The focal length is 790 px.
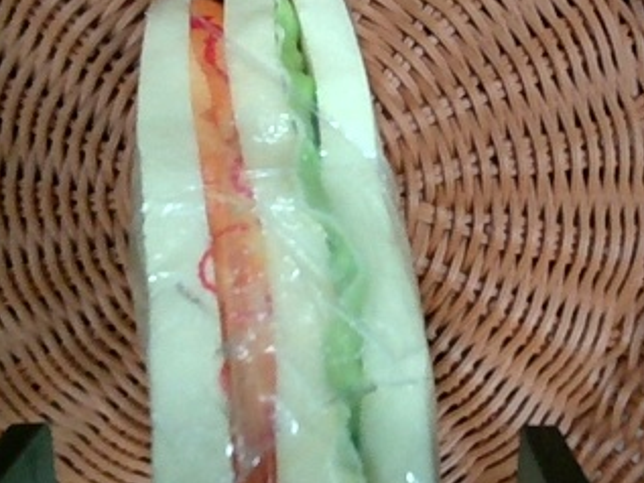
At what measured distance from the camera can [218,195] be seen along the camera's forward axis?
15.5 cm

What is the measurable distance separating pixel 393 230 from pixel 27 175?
4.43 inches

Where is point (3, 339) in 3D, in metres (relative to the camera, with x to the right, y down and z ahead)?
(-0.090, 0.027, 0.227)

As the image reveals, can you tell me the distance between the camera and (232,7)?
0.589 ft

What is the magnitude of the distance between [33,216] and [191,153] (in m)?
0.080

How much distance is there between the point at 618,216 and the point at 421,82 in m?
0.067

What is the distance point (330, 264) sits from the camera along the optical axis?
149 mm

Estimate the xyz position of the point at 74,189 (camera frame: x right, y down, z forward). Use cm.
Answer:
(-6.9, -1.5, 22.0)

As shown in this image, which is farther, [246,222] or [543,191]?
[543,191]

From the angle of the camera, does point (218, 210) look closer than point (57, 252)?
Yes

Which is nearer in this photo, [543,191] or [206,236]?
[206,236]

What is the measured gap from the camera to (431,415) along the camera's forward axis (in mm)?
143

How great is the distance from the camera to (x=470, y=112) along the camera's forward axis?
0.213 meters

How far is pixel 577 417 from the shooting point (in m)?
0.231

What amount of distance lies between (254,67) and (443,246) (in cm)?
7.9

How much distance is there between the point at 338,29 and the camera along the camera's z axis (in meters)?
0.178

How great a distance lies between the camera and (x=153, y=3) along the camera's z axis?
0.193m

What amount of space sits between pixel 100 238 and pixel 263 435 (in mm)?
109

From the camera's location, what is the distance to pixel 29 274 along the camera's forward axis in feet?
0.736

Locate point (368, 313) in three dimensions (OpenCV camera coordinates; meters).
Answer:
(0.009, 0.013, 0.146)

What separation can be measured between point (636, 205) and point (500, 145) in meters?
0.042
